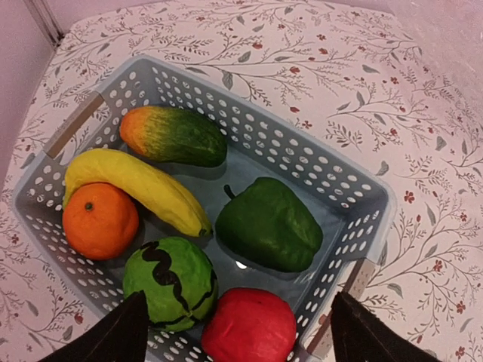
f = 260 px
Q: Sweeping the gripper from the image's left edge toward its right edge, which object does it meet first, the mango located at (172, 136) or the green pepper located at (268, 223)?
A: the mango
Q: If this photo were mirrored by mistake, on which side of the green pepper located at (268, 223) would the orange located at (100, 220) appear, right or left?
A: right
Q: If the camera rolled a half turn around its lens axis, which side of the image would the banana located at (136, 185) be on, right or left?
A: right
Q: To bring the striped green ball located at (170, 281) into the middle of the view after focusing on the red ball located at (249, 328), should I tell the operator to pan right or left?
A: left
